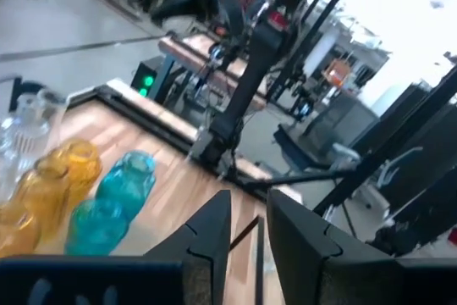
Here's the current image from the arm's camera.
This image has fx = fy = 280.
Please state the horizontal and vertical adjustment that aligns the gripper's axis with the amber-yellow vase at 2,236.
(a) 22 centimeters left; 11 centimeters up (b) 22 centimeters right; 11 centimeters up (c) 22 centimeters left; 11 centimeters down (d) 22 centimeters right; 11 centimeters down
(c)
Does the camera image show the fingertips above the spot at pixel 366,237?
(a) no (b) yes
(b)
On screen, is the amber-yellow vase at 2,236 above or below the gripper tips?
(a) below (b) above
(a)
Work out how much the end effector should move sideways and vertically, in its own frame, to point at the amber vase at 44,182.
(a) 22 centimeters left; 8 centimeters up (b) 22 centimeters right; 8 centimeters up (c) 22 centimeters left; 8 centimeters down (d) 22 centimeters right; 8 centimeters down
(c)
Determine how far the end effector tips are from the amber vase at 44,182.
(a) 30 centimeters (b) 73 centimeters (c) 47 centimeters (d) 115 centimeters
(a)
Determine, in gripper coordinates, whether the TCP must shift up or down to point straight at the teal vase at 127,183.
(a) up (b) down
(b)
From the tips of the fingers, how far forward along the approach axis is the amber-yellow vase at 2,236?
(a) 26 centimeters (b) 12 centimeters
(b)
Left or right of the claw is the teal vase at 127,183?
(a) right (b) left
(b)
